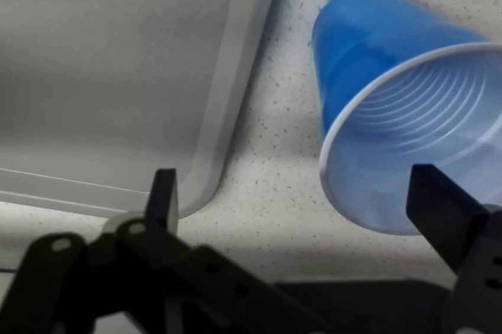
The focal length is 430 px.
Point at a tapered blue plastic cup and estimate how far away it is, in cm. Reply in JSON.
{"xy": [442, 98], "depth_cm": 21.7}
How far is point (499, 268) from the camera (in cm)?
8.8
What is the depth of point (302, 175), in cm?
33.0
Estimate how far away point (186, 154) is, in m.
0.315
